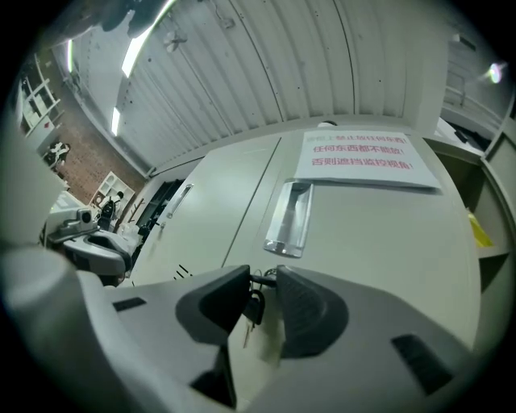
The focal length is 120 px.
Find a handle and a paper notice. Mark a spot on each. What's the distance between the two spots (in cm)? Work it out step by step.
Handle: pixel (290, 218), depth ≈ 13.9 cm
Paper notice: pixel (364, 157), depth ≈ 14.3 cm
Difference across the image ≈ 14.6 cm
Depth difference = 14.3 - 13.9 = 0.4 cm
Distance = √(difference across the image² + depth difference²) = √(14.6² + 0.4²) = 14.6 cm
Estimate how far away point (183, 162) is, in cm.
206.5
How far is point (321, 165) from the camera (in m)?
0.165
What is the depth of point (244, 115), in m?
1.231
